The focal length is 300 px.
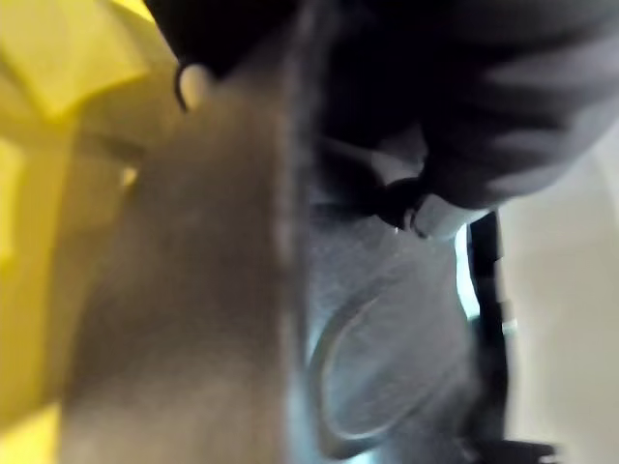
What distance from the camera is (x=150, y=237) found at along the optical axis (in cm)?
6.7

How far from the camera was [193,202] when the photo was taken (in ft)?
0.206

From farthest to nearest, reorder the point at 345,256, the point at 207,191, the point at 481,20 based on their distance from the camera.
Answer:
the point at 345,256
the point at 207,191
the point at 481,20

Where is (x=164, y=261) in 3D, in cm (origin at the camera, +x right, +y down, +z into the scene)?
(-3.1, 0.2, 6.2)

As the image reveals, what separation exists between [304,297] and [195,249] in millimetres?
24

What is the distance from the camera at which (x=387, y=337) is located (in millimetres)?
106

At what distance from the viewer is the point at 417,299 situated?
0.420 ft

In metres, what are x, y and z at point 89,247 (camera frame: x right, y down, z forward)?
(-0.085, -0.001, 0.113)

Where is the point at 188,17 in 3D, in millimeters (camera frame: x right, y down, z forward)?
(-31, -57, 73)

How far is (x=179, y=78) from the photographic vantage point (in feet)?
0.232

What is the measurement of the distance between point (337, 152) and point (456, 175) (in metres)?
0.038

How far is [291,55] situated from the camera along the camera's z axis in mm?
62

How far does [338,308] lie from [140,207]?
57mm

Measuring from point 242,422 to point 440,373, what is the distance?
125 millimetres

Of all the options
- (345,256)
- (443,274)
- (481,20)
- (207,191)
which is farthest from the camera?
(443,274)

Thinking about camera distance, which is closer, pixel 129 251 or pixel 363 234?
pixel 129 251

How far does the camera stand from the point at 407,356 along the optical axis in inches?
4.63

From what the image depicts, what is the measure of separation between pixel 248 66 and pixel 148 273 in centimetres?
5.0

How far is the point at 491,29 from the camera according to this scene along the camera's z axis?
0.036 meters

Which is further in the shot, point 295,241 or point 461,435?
point 461,435

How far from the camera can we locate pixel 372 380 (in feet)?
0.319

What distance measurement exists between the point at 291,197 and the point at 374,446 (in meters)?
0.083

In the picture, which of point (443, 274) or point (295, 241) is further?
point (443, 274)
